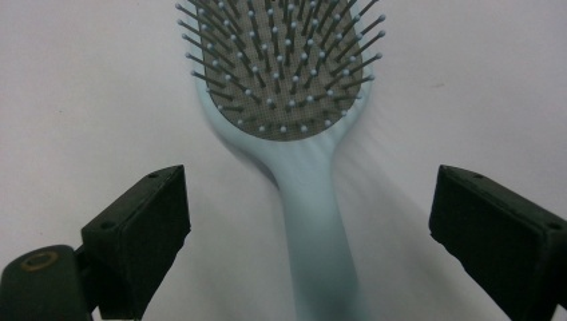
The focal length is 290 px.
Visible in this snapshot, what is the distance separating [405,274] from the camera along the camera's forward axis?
0.395ft

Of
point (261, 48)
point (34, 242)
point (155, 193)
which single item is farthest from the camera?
point (34, 242)

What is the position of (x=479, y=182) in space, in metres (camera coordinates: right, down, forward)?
(0.051, 0.006, 0.074)

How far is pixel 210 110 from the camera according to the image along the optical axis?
113mm

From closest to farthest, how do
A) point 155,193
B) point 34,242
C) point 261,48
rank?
point 155,193 < point 261,48 < point 34,242

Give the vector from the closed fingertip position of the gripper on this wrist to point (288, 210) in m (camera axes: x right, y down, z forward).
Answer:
(-0.007, 0.013, 0.001)

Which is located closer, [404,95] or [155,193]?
[155,193]

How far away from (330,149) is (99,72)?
0.111 meters

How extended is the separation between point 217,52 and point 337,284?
0.099 meters

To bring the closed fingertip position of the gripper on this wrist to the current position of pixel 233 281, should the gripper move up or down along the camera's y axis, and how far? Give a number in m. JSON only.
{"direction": "down", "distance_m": 0.044}

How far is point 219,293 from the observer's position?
4.75 inches

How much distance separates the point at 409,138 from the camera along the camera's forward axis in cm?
12.6

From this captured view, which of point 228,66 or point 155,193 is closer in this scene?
point 155,193

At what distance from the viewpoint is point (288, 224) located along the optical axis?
0.114 meters

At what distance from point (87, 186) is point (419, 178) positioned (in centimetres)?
14.4

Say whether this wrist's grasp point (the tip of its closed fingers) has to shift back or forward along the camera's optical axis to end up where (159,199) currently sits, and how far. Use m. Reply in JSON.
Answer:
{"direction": "back", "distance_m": 0.038}

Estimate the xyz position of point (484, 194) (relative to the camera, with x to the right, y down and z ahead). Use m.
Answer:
(0.049, 0.008, 0.070)

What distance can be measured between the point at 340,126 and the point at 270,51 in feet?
0.123

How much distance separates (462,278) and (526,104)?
81 mm

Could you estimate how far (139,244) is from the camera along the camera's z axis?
6.4 centimetres

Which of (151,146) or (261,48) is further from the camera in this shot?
(151,146)

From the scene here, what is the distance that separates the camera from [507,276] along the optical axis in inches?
2.55

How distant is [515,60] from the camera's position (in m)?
0.129

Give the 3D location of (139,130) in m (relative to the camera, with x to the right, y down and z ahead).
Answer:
(-0.064, -0.013, 0.129)

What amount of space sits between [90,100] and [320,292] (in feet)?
0.425

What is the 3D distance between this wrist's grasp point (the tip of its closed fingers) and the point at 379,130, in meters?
0.041

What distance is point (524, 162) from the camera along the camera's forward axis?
0.124 meters
